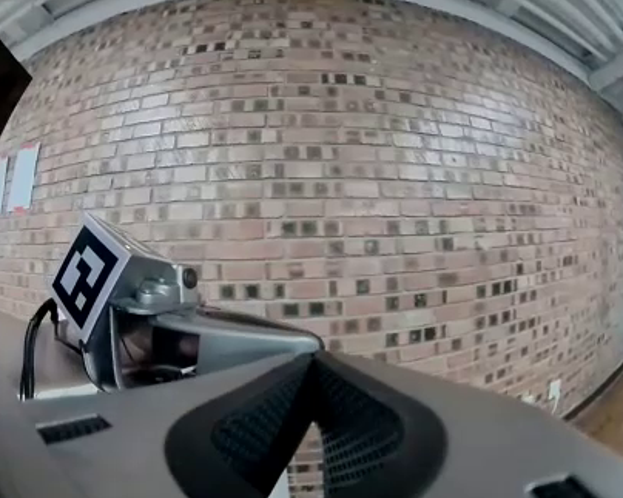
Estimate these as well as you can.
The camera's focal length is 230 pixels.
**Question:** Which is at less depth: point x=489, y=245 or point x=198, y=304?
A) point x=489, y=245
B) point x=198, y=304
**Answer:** B) point x=198, y=304

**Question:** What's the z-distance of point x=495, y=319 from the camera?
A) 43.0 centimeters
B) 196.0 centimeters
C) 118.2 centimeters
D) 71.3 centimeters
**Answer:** D) 71.3 centimeters

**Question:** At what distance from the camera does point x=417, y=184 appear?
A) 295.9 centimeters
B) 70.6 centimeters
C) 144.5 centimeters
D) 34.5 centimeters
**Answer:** B) 70.6 centimeters

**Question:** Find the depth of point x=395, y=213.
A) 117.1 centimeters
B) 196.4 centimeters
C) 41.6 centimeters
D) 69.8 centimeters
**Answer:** D) 69.8 centimeters

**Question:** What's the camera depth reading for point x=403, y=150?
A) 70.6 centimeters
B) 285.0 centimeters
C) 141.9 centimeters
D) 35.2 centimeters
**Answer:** A) 70.6 centimeters

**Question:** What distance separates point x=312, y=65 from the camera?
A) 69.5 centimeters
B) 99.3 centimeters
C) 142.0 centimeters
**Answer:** A) 69.5 centimeters

